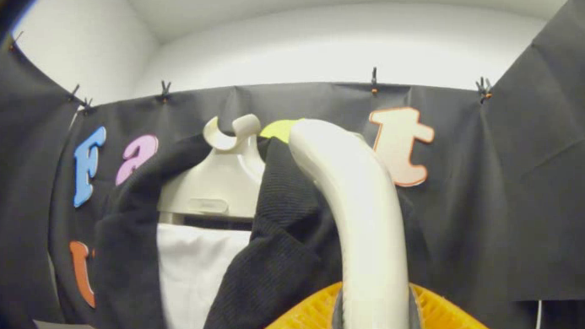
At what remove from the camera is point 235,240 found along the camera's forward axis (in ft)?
0.71

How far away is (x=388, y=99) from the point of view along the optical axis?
804 millimetres

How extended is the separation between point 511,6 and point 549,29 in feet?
3.02

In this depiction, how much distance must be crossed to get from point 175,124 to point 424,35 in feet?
3.48

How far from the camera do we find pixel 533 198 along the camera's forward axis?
0.43 m

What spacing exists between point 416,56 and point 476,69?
24.4 cm

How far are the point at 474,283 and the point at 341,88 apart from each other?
77.1 centimetres

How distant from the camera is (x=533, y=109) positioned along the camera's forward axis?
1.459 feet

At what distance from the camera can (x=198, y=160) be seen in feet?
1.01

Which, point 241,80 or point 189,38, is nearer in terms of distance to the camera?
point 241,80

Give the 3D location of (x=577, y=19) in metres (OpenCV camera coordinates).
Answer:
(0.527, -0.377, 0.228)

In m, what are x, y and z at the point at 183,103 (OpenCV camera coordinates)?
(-0.420, -0.252, 0.927)

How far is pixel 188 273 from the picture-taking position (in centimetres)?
21.7

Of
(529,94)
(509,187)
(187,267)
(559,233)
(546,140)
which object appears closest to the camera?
(187,267)

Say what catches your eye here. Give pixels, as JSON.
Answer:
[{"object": "steamer handle", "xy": [364, 248]}]

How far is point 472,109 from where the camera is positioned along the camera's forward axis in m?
0.72

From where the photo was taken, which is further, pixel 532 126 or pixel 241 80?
pixel 241 80

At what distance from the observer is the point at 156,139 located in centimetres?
88.0
